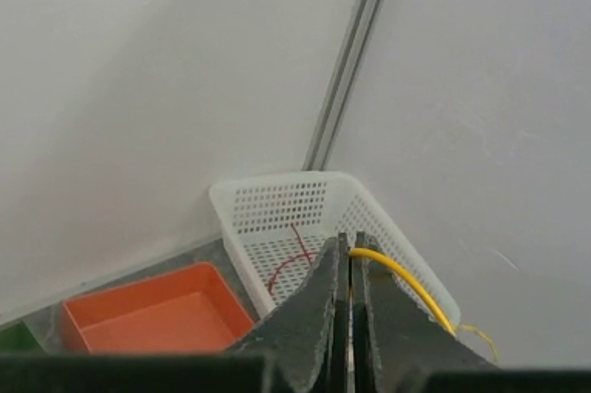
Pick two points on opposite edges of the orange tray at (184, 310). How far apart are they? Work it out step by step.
Actual span ≈ 21.0 cm
Opposite edges: (66, 347), (237, 299)
Span in pixels = sqrt((237 - 66)^2 + (347 - 299)^2) = 178 px
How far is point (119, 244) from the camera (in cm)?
83.6
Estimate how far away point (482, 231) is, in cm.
88.2
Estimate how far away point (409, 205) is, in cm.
96.1
